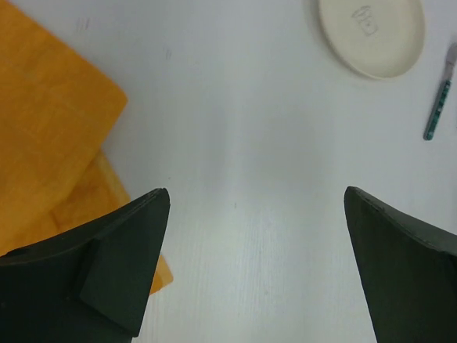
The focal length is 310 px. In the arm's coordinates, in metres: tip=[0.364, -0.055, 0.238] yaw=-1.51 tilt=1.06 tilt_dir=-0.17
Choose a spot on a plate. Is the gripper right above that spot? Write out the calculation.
Plate: pixel (372, 18)
Where the gripper would land: (185, 196)
Error right in the picture: about 0.273 m
Error up in the picture: about 0.275 m
Picture right, in the arm's axes = (cos(yaw), sin(yaw)) = (cos(-1.51), sin(-1.51)) = (0.061, -0.998)
Picture up, in the arm's axes = (-sin(yaw), cos(yaw)) = (0.998, 0.061)
Move = error right * picture right + error up * picture up = 0.273 * (0.061, -0.998) + 0.275 * (0.998, 0.061) = (0.291, -0.256) m
New position = tip + move = (0.364, -0.055) + (0.291, -0.256) = (0.655, -0.311) m
Distance to move = sqrt(0.291^2 + (-0.256)^2) = 0.388 m
Lined up (within 0.02 m)? 0.388 >= 0.02, so no
